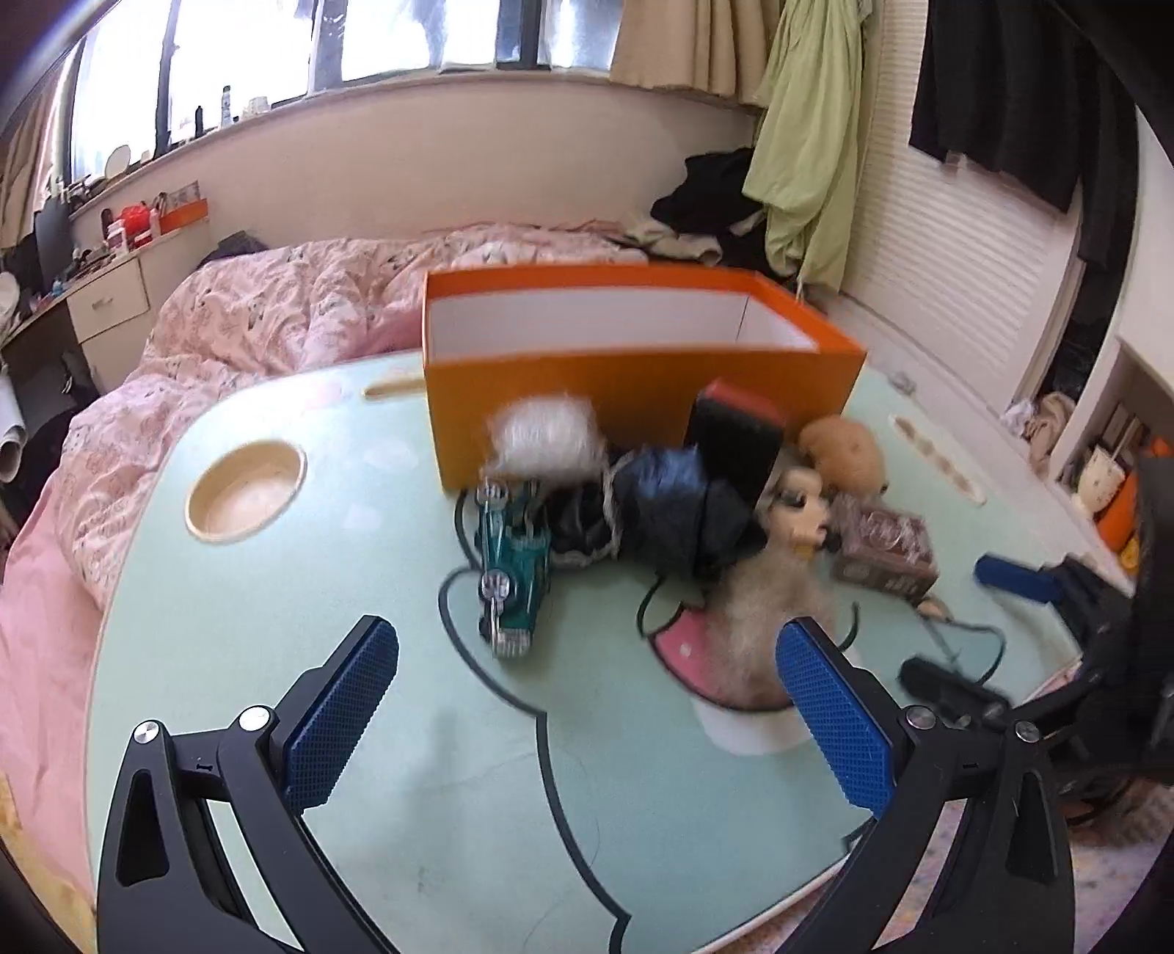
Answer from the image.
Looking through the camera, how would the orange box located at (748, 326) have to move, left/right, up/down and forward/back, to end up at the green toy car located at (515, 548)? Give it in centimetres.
left 14.7 centimetres; down 14.4 centimetres; back 15.8 centimetres
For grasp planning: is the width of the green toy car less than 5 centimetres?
yes
